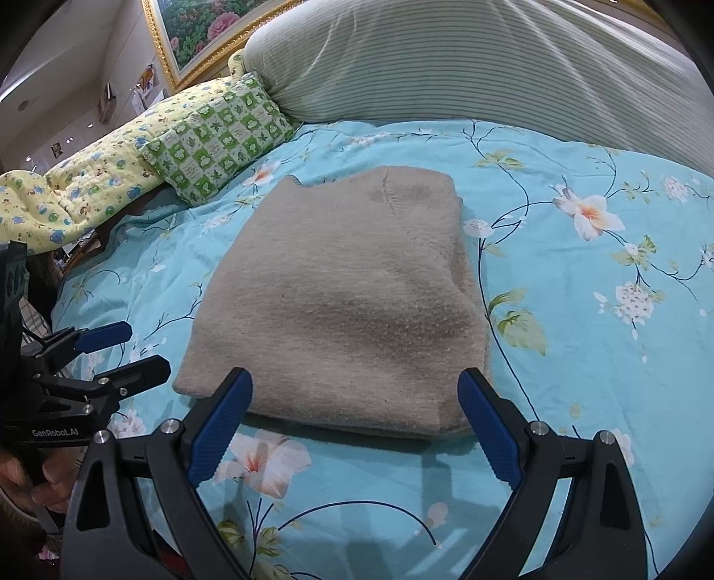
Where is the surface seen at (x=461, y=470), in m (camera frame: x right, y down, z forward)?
(0.059, 0.097, 0.121)

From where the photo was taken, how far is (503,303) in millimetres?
186

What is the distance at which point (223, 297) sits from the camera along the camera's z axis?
0.608 ft

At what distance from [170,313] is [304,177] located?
0.282 metres

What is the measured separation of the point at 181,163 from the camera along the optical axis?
0.424 metres

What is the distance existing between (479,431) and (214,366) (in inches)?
6.48

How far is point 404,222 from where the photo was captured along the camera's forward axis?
0.671ft

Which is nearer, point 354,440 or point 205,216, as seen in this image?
point 354,440

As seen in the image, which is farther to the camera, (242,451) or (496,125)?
(496,125)

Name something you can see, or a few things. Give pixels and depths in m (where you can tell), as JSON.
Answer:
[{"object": "folded grey knit garment", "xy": [339, 295], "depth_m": 0.159}, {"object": "striped bolster", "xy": [469, 58]}, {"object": "yellow patterned quilt", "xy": [85, 179]}, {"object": "green checked pillow", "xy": [219, 134], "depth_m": 0.456}]

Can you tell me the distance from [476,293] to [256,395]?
155 mm

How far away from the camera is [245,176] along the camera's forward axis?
502 millimetres

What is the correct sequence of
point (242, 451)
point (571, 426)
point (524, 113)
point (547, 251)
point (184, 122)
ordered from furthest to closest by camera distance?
point (184, 122) → point (524, 113) → point (547, 251) → point (242, 451) → point (571, 426)

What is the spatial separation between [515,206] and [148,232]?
24.72 inches

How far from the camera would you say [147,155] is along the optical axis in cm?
38.3

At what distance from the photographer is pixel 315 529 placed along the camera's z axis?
111mm

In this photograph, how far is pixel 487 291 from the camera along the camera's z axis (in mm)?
197

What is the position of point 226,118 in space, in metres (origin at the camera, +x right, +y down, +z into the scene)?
(-0.277, -0.383, 0.454)
